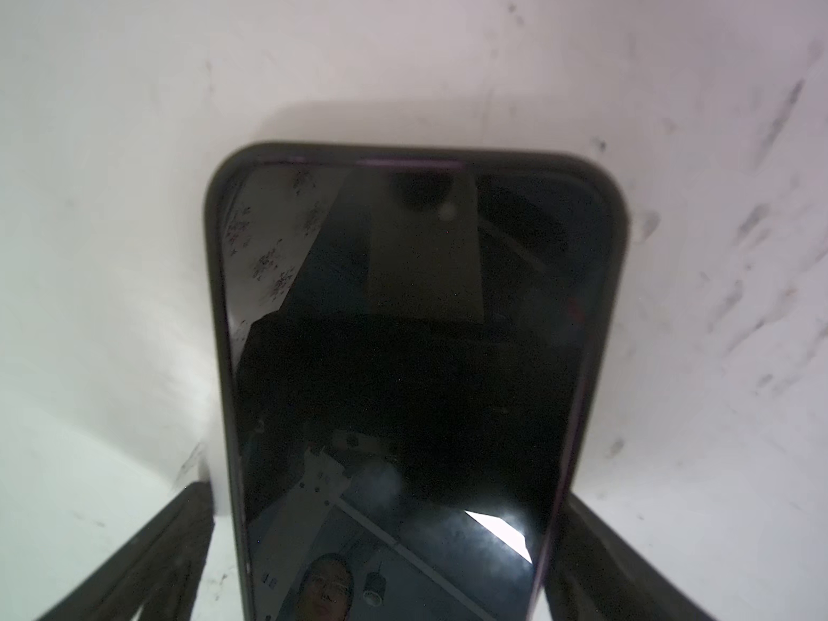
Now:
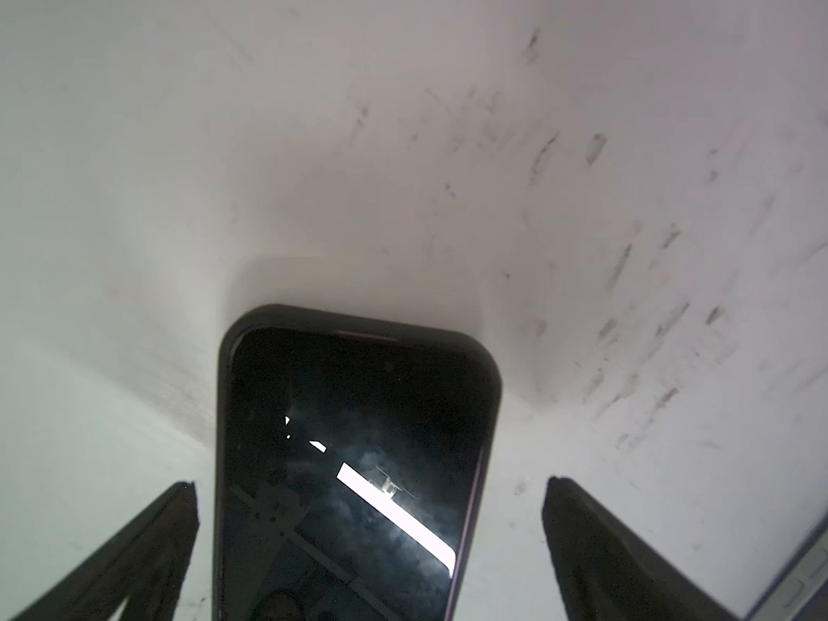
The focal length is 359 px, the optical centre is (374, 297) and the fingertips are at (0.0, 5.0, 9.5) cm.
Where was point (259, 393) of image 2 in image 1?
[273, 342]
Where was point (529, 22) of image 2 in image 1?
out of view
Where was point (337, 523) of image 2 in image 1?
[384, 497]
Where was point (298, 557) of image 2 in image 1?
[344, 522]
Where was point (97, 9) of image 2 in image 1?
out of view
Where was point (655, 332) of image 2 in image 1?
out of view
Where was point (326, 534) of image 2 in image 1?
[374, 504]
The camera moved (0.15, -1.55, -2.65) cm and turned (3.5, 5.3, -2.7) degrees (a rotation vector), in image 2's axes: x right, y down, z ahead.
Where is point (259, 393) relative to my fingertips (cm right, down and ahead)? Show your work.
Same point in image 1: (273, 342)
Lens distortion: small, but non-square pixels can throw off triangulation
Estimated depth ~ 9.9 cm
Right of the camera ~ -3.2 cm
Down from the camera ~ 2.5 cm
Offset = (right, down, depth) - fingertips = (-3.2, 2.5, 9.9) - (0.0, 5.0, 9.5) = (-3.2, -2.5, 0.4) cm
Between the fingers? no
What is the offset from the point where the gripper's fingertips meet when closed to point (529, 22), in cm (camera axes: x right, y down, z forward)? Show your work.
Same point in image 1: out of view, so can't triangulate
Estimated depth ~ 8.8 cm
Right of the camera ~ 3.8 cm
Down from the camera ~ -6.3 cm
Offset = (right, down, depth) - fingertips = (3.8, -6.3, 8.8) - (0.0, 5.0, 9.5) = (3.8, -11.3, -0.7) cm
Between the fingers? no
